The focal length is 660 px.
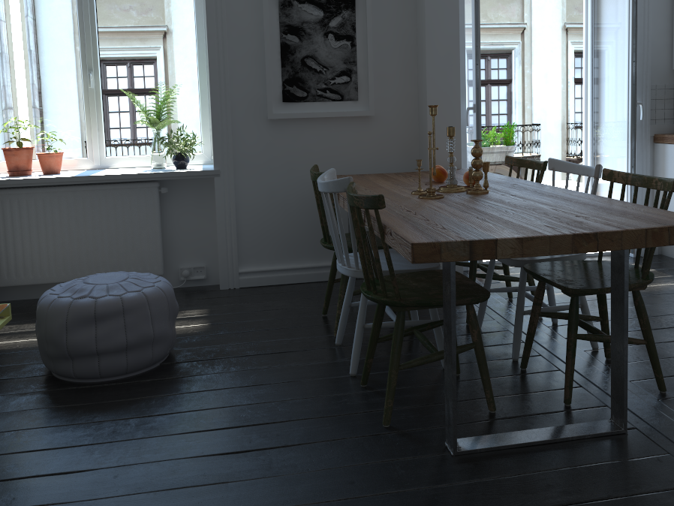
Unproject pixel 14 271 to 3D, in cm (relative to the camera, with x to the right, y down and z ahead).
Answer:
(-196, 11, 411)

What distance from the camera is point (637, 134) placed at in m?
4.54

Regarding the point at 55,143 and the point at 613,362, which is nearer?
the point at 613,362

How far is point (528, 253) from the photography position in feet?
6.51

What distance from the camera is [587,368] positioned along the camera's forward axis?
2.81 metres

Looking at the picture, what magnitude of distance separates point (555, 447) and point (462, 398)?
17.9 inches

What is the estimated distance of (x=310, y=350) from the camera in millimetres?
3163

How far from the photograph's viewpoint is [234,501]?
200 cm

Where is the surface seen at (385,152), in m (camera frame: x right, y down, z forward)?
(0.32, -0.66, 4.31)

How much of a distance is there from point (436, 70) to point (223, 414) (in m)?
2.53

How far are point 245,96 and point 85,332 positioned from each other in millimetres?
1877

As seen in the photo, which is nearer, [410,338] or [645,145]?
[410,338]

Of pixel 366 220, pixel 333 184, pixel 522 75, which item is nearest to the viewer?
pixel 366 220

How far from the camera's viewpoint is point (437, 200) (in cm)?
281

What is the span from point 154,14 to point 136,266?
5.55ft

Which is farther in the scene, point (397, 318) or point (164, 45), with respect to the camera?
point (164, 45)

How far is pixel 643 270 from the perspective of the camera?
2487 mm

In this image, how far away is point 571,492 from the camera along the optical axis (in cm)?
196

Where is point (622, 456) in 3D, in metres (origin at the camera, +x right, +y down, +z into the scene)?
(0.90, 0.63, 2.13)

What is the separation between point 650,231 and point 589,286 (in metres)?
0.42

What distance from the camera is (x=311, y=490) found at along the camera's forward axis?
203cm

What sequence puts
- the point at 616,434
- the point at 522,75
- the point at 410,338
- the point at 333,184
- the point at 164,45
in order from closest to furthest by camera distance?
the point at 616,434
the point at 333,184
the point at 410,338
the point at 164,45
the point at 522,75

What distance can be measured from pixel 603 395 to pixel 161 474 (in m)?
1.61
